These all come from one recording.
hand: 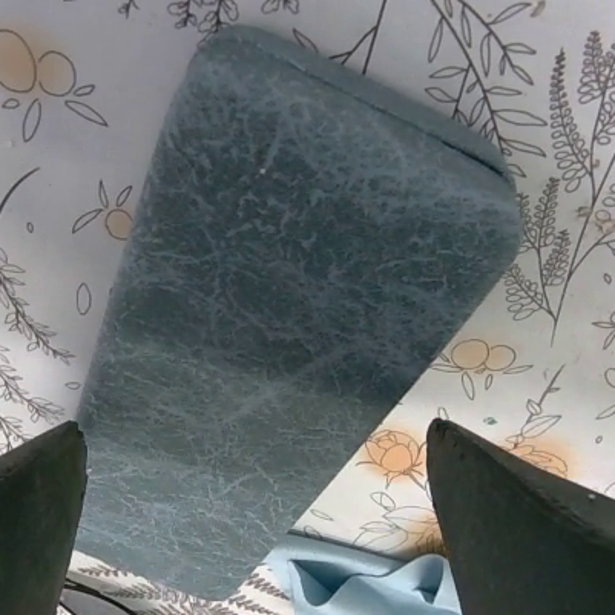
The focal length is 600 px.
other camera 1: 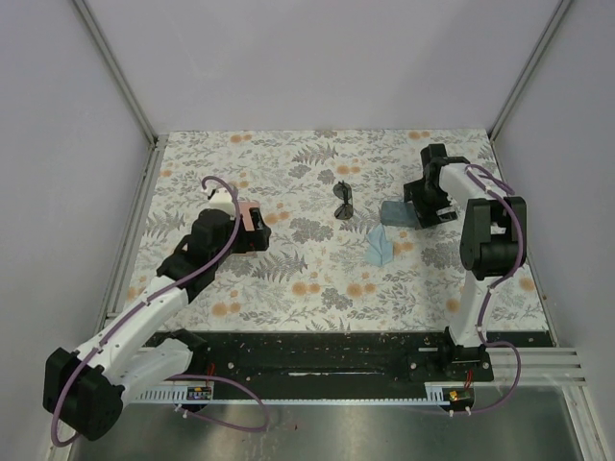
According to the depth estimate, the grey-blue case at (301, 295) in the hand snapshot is 11.4 centimetres from the camera.
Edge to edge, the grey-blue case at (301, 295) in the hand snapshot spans 6.3 centimetres.
